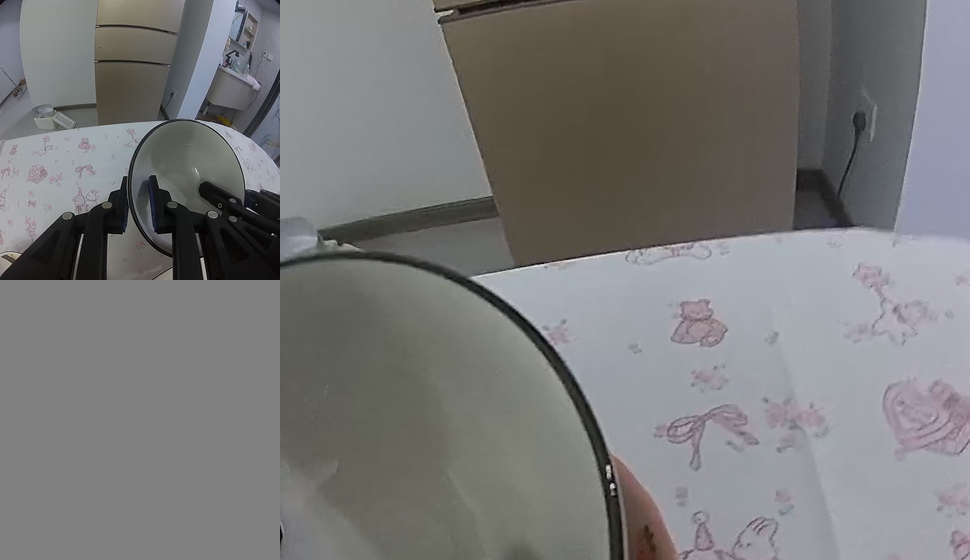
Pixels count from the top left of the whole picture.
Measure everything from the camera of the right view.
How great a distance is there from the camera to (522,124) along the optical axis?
94.3 cm

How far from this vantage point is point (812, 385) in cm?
24.0

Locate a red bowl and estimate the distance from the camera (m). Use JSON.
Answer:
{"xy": [657, 550], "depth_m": 0.126}

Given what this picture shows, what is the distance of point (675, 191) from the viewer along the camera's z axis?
103.8 cm

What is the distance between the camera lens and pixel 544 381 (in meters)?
0.101

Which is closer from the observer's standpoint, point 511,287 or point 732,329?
point 732,329

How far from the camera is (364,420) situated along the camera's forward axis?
127 millimetres

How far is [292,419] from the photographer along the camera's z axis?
0.408ft

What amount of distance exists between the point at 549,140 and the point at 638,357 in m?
0.763

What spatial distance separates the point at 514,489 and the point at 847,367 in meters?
0.175

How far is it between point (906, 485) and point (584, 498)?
161 millimetres

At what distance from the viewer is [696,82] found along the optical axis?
2.970ft

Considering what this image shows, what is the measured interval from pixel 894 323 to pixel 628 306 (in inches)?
4.84

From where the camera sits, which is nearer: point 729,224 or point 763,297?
point 763,297

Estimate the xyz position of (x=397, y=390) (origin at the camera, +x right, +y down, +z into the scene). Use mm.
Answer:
(-49, 23, 125)

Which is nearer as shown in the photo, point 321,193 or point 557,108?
point 557,108

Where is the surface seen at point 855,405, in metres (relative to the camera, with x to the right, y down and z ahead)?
(0.093, 0.046, 0.231)

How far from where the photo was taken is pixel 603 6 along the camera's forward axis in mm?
823
